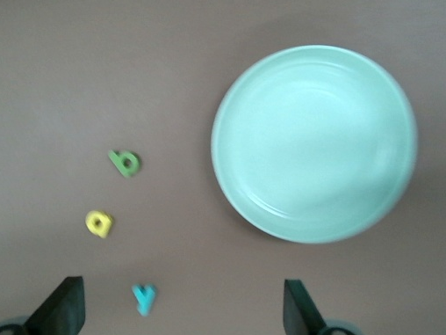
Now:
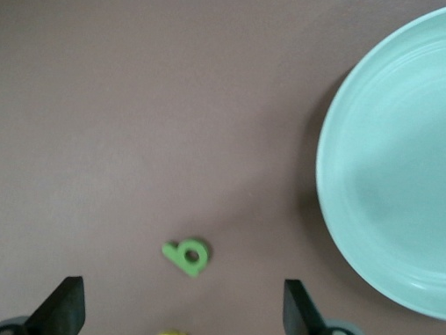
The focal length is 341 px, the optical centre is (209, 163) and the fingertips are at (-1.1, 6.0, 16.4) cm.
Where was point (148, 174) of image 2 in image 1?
[112, 102]
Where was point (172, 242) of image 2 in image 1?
[115, 151]
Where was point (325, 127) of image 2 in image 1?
[226, 98]
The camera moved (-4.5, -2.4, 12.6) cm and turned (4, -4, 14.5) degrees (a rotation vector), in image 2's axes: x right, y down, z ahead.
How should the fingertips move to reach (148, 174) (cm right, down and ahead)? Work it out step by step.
Match in image 1: (112, 102)
Lens distortion: small
With the camera's turn undone = (112, 102) rotated by (-4, 4, -14.5) degrees = (129, 149)
Parallax in y = 149 − 174 = -25 px
Pixels from centre = 149 − 163 = -14 px
Depth = (focal length × move down − pixels from centre × move ahead) / parallax = (341 × (-2.4) − (-14) × 12.6) / (-25) = (-818.4 − (-176.4)) / (-25) = -642 / (-25) = 25.7 cm
Right of the camera = (x − centre x) × depth / focal length = (148 − 209) × 25.7 / 341 = -4.6 cm
Down from the camera = (y − centre y) × depth / focal length = (174 − 163) × 25.7 / 341 = 0.8 cm
Offset = (right, down, depth) − fingertips = (-4.6, 0.8, 25.7) − (-1.1, 6.0, 16.4) = (-3.5, -5.2, 9.3) cm
Between the fingers? no
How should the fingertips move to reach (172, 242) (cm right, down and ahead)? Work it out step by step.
Match in image 1: (115, 151)
Lens distortion: small
With the camera's turn undone = (115, 151) rotated by (-4, 4, -14.5) degrees = (143, 195)
Parallax in y = 195 − 242 = -47 px
Pixels from centre = 195 − 163 = 32 px
Depth = (focal length × move down − pixels from centre × move ahead) / parallax = (341 × (-2.4) − 32 × 12.6) / (-47) = (-818.4 − 403.2) / (-47) = -1221.6 / (-47) = 26.0 cm
Right of the camera = (x − centre x) × depth / focal length = (172 − 209) × 26.0 / 341 = -2.8 cm
Down from the camera = (y − centre y) × depth / focal length = (242 − 163) × 26.0 / 341 = 6.0 cm
Offset = (right, down, depth) − fingertips = (-2.8, 6.0, 26.0) − (-1.1, 6.0, 16.4) = (-1.7, 0.0, 9.6) cm
Between the fingers? no
